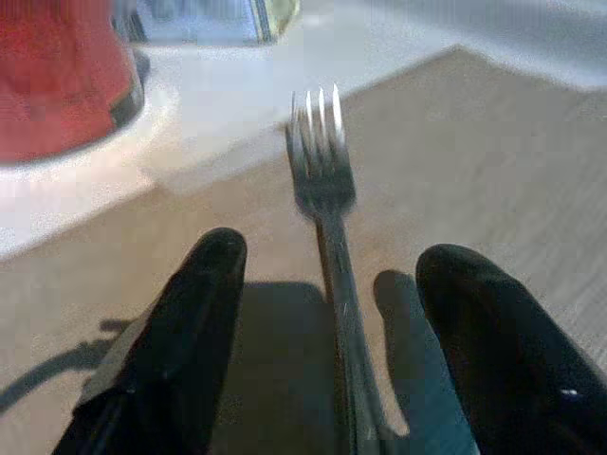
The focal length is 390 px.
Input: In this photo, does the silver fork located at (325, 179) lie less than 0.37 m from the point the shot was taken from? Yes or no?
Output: Yes.
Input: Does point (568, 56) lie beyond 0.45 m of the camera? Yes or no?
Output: No.
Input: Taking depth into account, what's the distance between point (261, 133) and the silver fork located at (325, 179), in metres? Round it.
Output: ~0.06 m.
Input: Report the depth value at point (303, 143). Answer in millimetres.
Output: ~186 mm.
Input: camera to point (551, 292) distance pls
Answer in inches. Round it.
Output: ~5 in.
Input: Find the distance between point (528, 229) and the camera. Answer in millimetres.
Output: ~140 mm.
